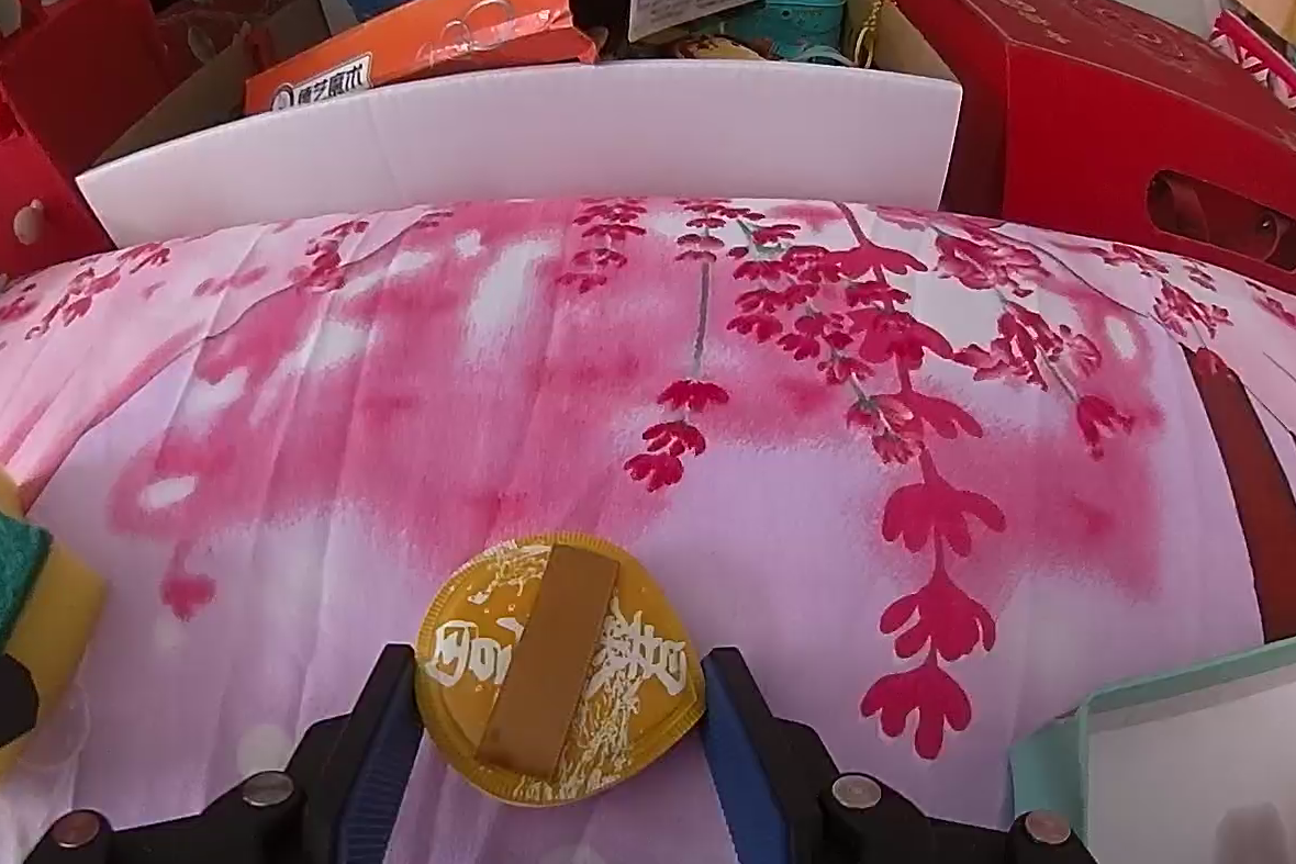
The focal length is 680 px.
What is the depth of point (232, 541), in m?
0.157
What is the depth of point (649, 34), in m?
0.213
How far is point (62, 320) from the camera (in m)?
0.242
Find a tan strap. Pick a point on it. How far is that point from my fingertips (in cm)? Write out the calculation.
Where the fingertips would meet: at (559, 669), depth ≈ 12.9 cm
Tan strap: at (559, 671), depth ≈ 11.1 cm
Forward = object depth − fingertip depth = 11.1 − 12.9 = -1.8 cm
Right of the fingertips ≈ 0.0 cm
Down from the fingertips ≈ -0.5 cm
Straight-line distance = √(forward² + right² + down²) = √((-1.8)² + 0.0² + (-0.5)²) = 1.9 cm
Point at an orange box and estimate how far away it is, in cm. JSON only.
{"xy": [422, 40], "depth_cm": 22.4}
